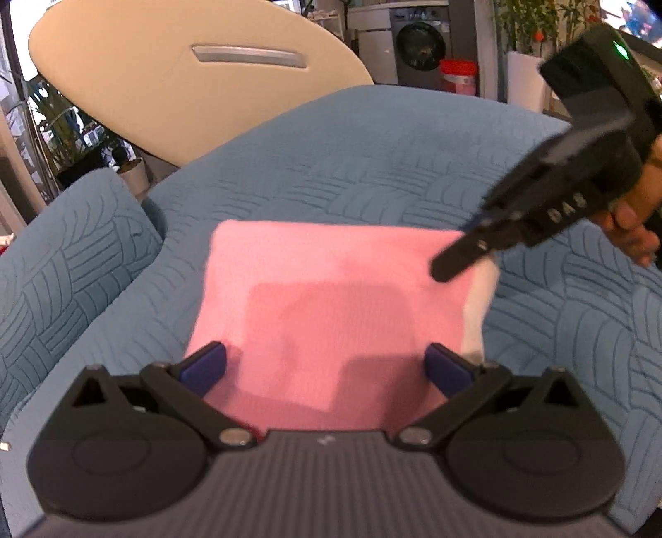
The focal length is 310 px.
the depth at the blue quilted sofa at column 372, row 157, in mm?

453 mm

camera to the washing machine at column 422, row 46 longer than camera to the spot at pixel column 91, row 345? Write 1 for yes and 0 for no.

1

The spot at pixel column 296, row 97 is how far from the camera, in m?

0.870 m

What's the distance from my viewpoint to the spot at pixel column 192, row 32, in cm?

56.2 cm

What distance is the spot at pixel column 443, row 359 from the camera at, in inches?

4.6 in

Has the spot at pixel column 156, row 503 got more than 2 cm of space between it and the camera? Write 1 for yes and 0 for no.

1

